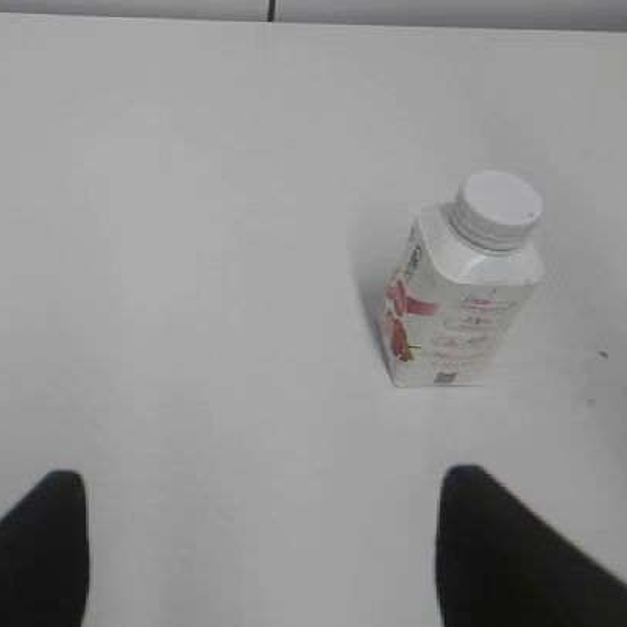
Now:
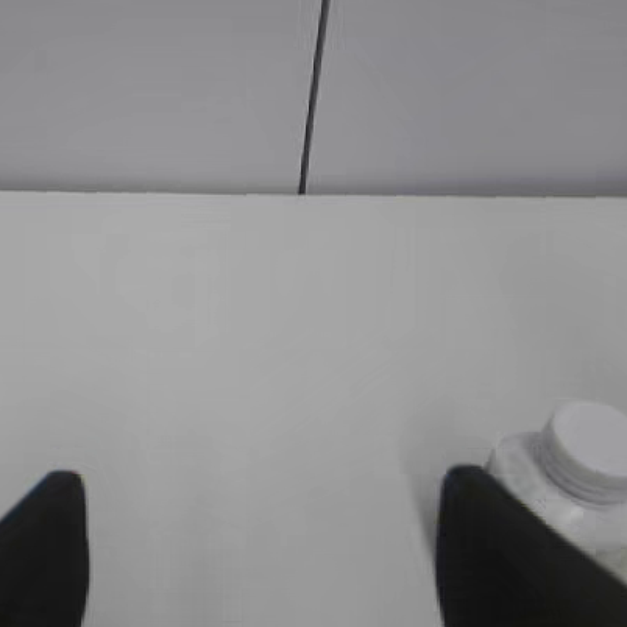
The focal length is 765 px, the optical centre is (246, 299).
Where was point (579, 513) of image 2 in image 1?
[480, 260]
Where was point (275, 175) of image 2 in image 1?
[245, 2]
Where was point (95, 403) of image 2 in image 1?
[80, 202]
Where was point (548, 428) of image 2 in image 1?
[459, 193]
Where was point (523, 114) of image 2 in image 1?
out of view
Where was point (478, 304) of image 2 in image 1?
[429, 124]
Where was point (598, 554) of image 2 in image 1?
[493, 298]
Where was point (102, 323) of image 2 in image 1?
[83, 135]
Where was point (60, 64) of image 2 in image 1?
out of view
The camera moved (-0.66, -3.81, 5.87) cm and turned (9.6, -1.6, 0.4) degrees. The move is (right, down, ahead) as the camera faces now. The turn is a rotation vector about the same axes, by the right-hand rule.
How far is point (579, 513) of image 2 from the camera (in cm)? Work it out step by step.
In image 1: (480, 260)
Lens distortion: small
Corrected for the turn = (480, 260) rotated by (-9.6, 1.6, -0.4) degrees = (505, 387)
Parallax in y = 387 − 513 = -126 px
Pixels from centre = 387 − 299 = 88 px
Depth = (focal length × move down − pixels from centre × move ahead) ÷ parallax = (765 × (-3.81) − 88 × 5.87) ÷ (-126) = (-2914.65 − 516.56) ÷ (-126) = -3431.21 ÷ (-126) = 27.2 cm
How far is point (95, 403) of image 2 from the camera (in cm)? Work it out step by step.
In image 1: (80, 202)
Lens distortion: small
Corrected for the turn = (80, 202) rotated by (-9.6, 1.6, -0.4) degrees = (103, 332)
Parallax in y = 332 − 403 = -71 px
Pixels from centre = 332 − 299 = 33 px
Depth = (focal length × move down − pixels from centre × move ahead) ÷ parallax = (765 × (-3.81) − 33 × 5.87) ÷ (-71) = (-2914.65 − 193.71) ÷ (-71) = -3108.36 ÷ (-71) = 43.8 cm
